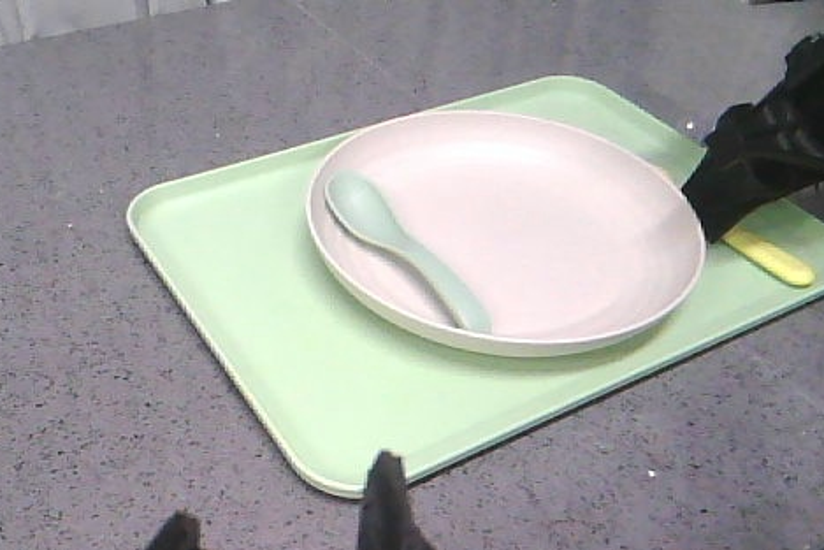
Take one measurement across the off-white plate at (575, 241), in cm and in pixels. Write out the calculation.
Physical span ≈ 22.1 cm
Edges: (308, 203), (702, 265)
Apparent span = √((702 - 308)² + (265 - 203)²) = 399 px
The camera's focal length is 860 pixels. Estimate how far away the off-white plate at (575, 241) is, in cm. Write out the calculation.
Distance = focal length · physical span / apparent span = 860 · 22.1 / 399 = 47.6 cm
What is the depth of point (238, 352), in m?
0.453
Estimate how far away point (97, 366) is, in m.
0.447
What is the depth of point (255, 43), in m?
0.711
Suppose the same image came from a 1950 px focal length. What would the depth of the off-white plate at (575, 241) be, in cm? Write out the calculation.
Distance = focal length · physical span / apparent span = 1950 · 22.1 / 399 = 108.0 cm
